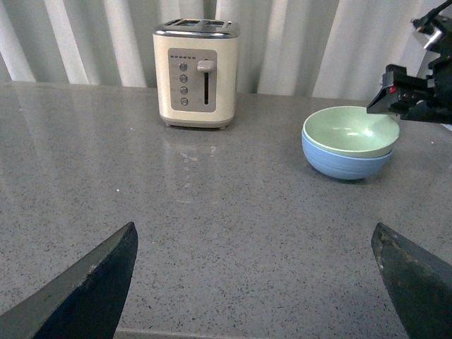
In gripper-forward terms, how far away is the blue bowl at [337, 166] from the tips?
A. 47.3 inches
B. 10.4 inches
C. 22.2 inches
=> B
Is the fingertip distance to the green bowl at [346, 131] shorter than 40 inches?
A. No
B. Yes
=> B
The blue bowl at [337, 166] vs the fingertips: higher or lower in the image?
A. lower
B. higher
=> B
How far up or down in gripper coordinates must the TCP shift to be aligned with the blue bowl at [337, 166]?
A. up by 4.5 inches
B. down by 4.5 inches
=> B
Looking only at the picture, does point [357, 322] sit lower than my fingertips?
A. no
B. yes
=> B
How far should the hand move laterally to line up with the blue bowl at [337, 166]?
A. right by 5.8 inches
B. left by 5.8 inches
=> A
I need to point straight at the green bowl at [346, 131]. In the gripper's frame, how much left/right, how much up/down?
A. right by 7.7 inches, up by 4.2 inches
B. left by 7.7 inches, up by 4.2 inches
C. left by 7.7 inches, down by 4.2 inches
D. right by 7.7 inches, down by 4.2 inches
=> D
